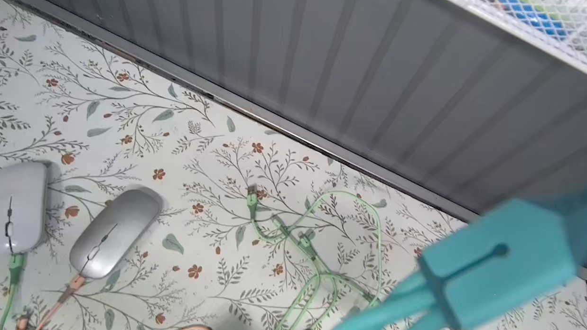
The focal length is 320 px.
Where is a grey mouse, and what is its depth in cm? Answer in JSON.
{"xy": [105, 242], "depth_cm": 38.2}
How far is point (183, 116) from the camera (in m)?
0.506
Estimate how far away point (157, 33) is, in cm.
51.2
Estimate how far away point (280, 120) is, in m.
0.553
